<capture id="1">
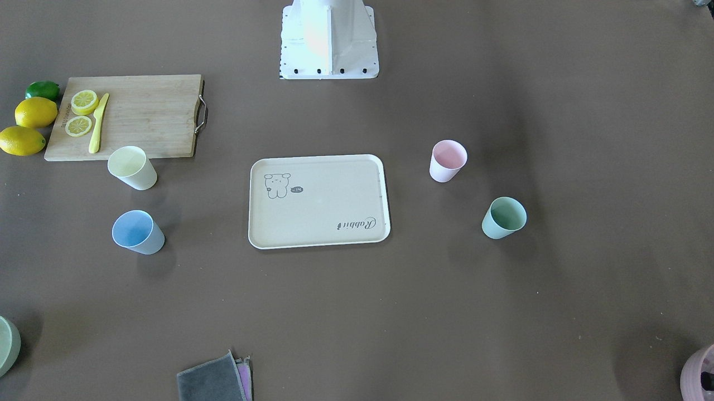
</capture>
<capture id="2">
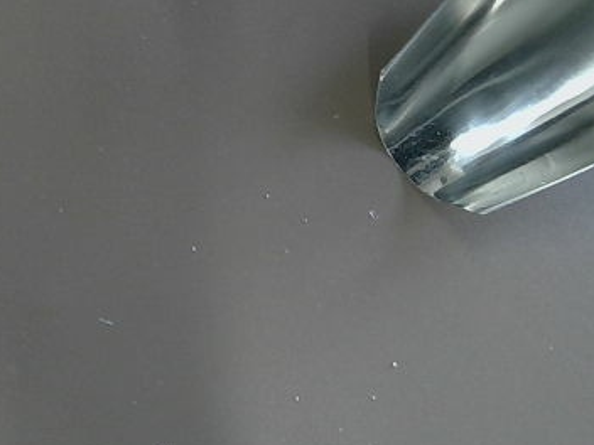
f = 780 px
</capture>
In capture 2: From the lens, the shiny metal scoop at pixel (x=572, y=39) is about 29.5cm away.
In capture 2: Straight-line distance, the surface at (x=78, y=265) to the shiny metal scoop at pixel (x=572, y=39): 21.6cm.
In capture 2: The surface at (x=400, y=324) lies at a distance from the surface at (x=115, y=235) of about 12.4cm.
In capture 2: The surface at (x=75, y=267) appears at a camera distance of 32.3cm.
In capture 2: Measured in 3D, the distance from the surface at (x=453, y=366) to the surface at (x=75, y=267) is 16.2cm.
